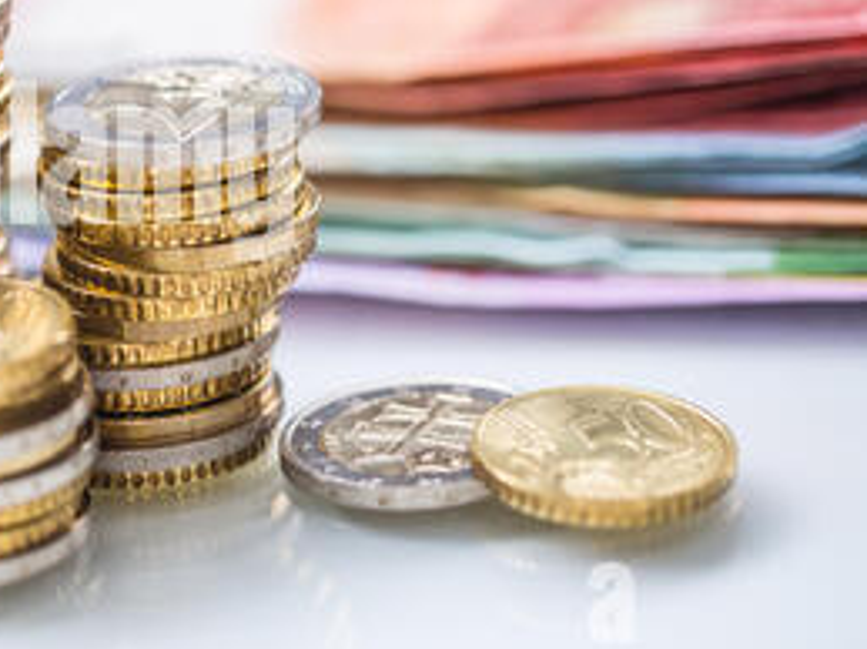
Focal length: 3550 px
- From the camera, how far is the leaning coin at pixel (604, 456)? Answer in a sentence.
- It's about 0.317 m away.
- The leaning coin at pixel (604, 456) — real length? Tell me briefly.
- Roughly 0.024 m.
